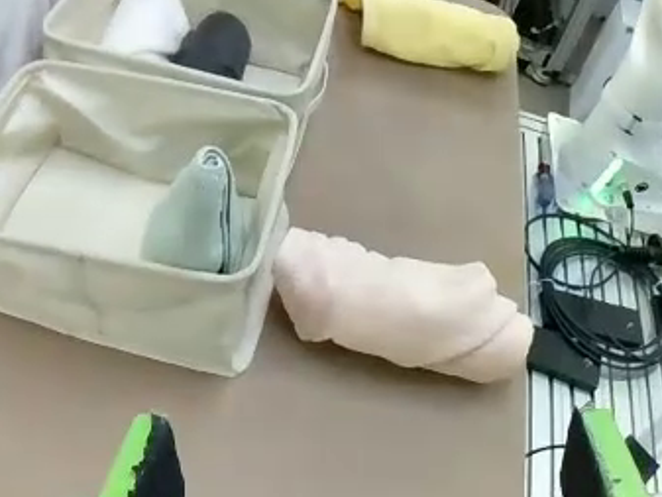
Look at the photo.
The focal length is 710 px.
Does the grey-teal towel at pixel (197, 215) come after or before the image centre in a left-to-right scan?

Before.

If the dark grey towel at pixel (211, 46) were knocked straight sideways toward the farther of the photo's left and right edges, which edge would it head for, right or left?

Right.

